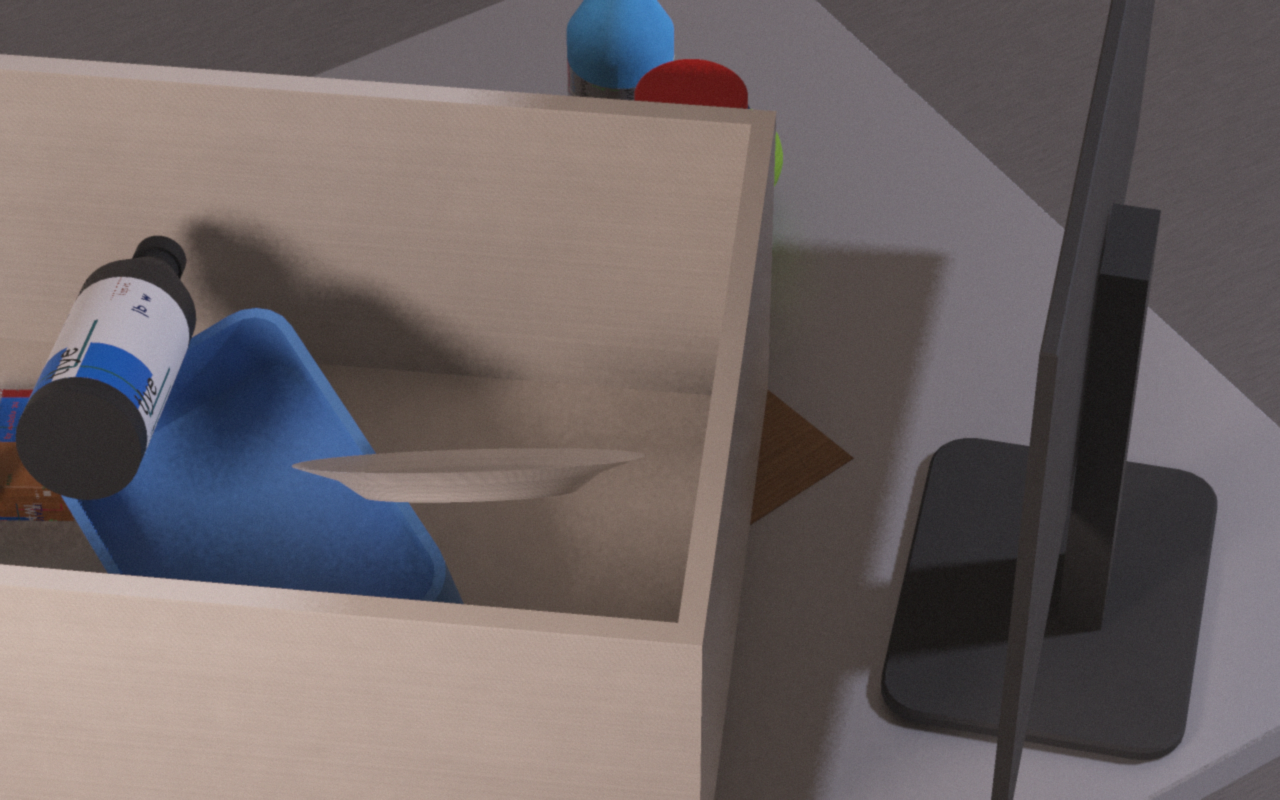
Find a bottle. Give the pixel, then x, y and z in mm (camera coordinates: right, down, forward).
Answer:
(109,374), at (-279, -13, 1821)

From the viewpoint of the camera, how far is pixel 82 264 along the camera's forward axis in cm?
208.2

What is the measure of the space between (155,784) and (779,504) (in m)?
0.433

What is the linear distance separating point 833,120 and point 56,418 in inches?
26.35

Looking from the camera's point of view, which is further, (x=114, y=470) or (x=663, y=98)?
(x=663, y=98)

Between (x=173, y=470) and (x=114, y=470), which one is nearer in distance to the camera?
(x=114, y=470)

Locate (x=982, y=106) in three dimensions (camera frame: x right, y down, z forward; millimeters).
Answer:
(335, -287, 3387)

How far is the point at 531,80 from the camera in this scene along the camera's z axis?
2313 mm

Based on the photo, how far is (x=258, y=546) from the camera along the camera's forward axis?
1.955 m

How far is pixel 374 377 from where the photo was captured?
211.0 cm

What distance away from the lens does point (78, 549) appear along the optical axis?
201.0 centimetres

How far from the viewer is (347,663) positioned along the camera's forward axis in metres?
1.711

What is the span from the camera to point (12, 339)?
213.4cm

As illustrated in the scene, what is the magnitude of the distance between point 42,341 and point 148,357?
0.297m

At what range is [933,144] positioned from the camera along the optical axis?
2265 millimetres

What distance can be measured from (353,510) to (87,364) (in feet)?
0.664

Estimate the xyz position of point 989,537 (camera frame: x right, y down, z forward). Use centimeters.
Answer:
(20.2, 8.0, 200.5)
